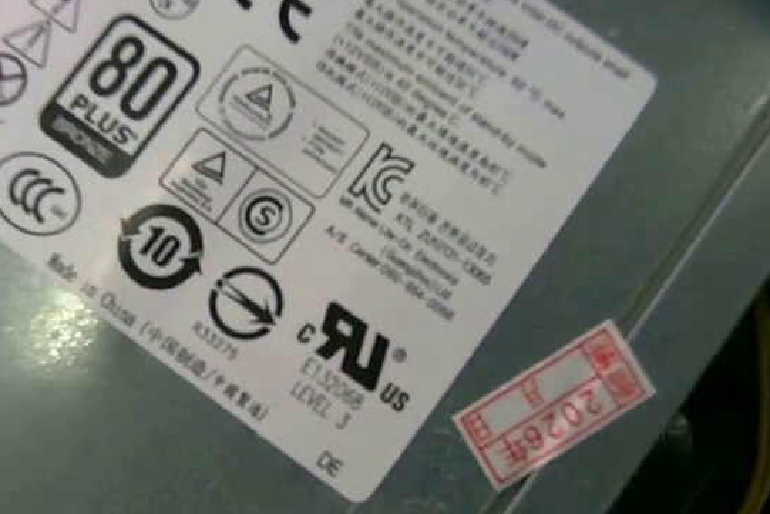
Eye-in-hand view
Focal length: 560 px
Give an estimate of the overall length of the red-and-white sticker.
roughly 0.015 m

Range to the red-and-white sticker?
roughly 0.044 m

